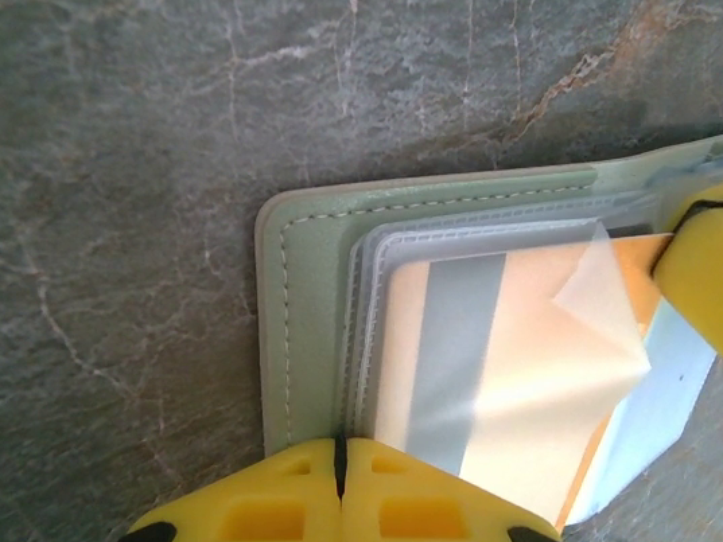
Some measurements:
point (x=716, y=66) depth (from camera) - 118 mm.
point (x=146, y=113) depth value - 57 mm.
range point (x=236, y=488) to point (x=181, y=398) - 15 mm.
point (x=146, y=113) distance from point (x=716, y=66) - 120 mm.
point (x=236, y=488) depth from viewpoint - 71 mm.
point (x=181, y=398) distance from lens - 74 mm.
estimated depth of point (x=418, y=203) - 78 mm.
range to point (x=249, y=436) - 84 mm.
